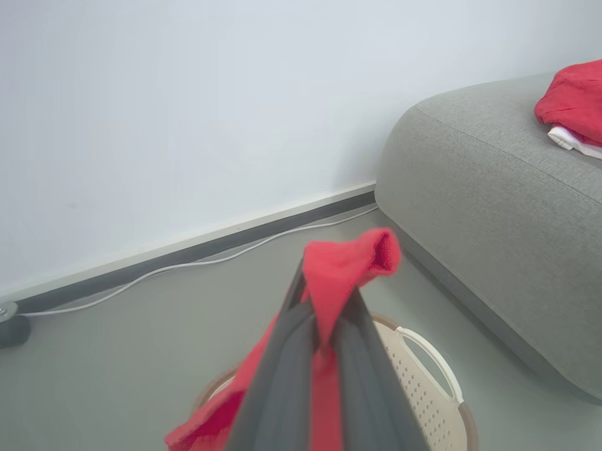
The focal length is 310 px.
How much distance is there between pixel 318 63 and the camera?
0.616m

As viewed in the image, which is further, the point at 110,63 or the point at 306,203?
the point at 306,203

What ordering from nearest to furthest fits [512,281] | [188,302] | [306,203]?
[512,281], [188,302], [306,203]

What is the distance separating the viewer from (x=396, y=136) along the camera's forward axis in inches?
24.27

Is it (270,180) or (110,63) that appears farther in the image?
(270,180)

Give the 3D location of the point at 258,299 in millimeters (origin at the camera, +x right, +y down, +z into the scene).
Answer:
(-93, 163, 675)

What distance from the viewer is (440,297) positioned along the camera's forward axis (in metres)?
0.646

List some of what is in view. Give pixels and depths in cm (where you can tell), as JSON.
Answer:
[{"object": "basket", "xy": [422, 376], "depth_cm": 39.0}, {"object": "seat", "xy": [523, 238], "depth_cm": 39.7}, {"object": "red garment", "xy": [347, 263]}]

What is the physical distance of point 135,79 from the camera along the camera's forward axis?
20.18 inches

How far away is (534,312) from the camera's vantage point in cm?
40.5

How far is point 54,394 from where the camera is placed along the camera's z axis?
21.20 inches

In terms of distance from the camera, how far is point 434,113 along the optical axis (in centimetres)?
54.4

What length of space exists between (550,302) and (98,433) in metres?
0.719

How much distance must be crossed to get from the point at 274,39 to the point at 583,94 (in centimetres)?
48.9

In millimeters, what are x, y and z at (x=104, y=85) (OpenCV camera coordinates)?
(-306, -219, 501)

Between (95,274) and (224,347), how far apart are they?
0.331 meters

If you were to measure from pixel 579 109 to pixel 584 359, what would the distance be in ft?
1.105

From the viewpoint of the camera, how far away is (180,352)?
1.934 ft
